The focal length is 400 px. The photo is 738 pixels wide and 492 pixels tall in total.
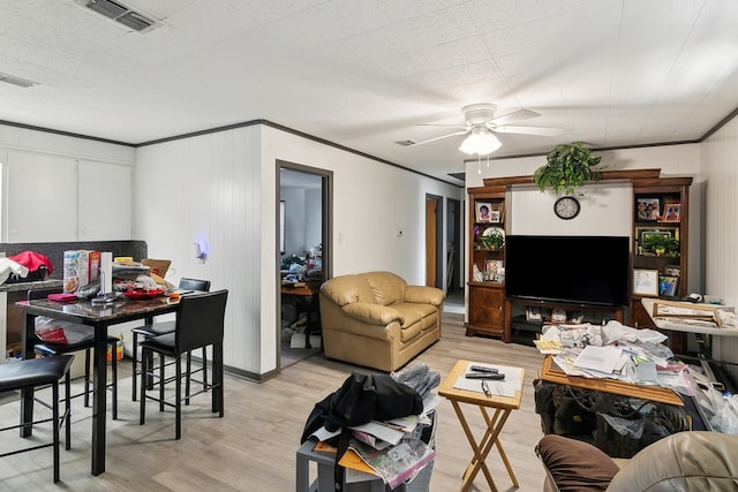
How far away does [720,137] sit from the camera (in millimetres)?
3893

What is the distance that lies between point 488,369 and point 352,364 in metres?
2.35

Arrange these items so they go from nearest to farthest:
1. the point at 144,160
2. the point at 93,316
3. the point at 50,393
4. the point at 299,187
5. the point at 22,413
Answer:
1. the point at 93,316
2. the point at 22,413
3. the point at 50,393
4. the point at 144,160
5. the point at 299,187

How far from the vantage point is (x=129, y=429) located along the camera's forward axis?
286 cm

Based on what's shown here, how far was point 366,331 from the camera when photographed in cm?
411

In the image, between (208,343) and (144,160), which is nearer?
(208,343)

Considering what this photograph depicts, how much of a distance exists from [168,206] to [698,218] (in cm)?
616

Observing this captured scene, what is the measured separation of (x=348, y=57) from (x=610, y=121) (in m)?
2.85

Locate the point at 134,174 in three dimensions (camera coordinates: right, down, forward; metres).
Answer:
(-2.99, -0.91, 5.05)

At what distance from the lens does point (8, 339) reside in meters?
3.91

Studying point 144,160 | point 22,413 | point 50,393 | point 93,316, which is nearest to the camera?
point 93,316

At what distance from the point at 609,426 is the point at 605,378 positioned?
0.32 metres

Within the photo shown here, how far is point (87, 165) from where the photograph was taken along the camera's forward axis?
4.56 metres

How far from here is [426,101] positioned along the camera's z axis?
3.32 metres

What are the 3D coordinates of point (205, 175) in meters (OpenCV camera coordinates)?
(-1.76, -0.76, 4.27)

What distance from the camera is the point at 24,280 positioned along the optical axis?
12.3 feet

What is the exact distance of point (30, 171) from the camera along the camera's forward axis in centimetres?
410

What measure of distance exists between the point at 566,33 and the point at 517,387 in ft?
6.28

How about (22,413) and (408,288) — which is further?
(408,288)

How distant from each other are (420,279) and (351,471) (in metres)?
6.10

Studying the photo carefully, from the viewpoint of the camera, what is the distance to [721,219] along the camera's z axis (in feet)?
12.6

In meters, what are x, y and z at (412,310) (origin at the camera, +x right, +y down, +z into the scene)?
(0.52, 0.78, 4.78)

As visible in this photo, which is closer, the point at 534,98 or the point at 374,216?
the point at 534,98
